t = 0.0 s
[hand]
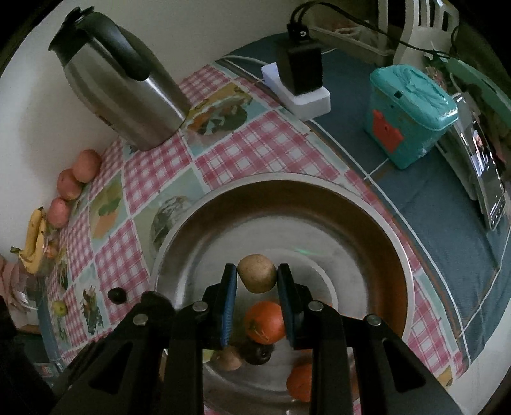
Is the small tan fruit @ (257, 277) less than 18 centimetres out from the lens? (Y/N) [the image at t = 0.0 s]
Y

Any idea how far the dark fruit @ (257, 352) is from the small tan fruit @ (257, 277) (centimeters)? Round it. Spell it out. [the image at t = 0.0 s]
eight centimetres

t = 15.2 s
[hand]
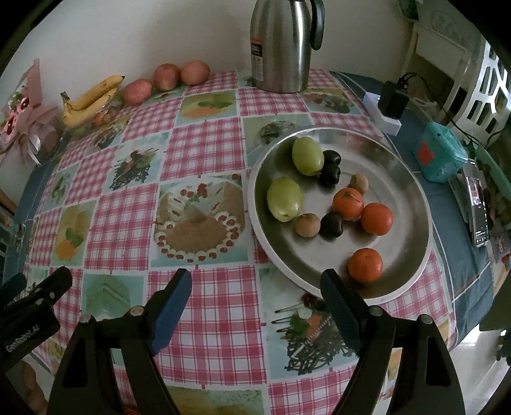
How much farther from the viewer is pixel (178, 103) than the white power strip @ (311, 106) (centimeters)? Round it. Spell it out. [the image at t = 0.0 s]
six centimetres

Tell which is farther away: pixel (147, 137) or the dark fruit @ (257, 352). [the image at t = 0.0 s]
pixel (147, 137)

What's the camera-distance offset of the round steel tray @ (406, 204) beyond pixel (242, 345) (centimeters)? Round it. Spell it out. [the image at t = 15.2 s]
five centimetres

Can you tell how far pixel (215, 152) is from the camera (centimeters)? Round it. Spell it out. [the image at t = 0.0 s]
twenty-three centimetres

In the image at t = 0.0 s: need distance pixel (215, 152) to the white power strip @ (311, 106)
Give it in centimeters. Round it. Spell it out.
thirteen centimetres

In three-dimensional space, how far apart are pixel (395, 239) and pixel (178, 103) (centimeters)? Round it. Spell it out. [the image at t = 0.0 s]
thirty-two centimetres

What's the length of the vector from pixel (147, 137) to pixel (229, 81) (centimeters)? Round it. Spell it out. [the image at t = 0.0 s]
sixteen centimetres

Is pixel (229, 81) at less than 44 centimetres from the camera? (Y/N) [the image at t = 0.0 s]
Y

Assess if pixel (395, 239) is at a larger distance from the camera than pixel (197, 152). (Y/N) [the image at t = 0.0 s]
N

